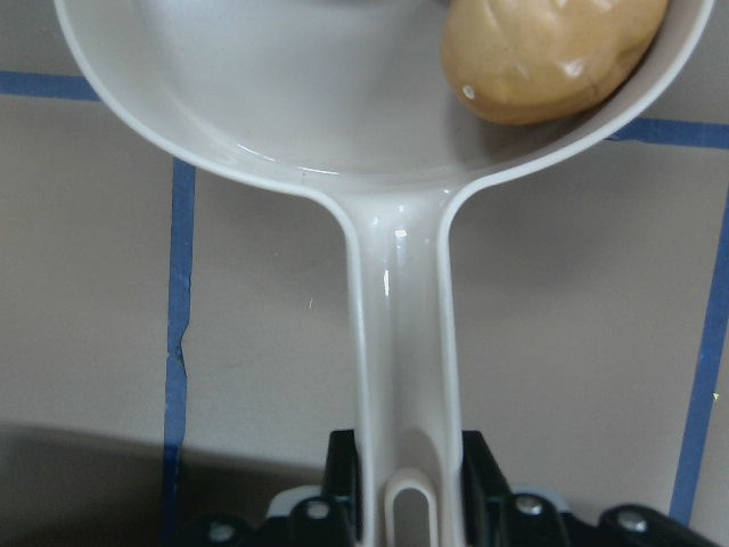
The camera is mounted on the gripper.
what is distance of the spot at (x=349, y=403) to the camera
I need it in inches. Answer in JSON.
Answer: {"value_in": 9.7}
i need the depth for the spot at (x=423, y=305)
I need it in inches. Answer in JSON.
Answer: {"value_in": 6.0}
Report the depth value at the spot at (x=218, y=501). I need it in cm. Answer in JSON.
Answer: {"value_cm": 25.7}
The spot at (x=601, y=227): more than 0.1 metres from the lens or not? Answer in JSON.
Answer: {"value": true}
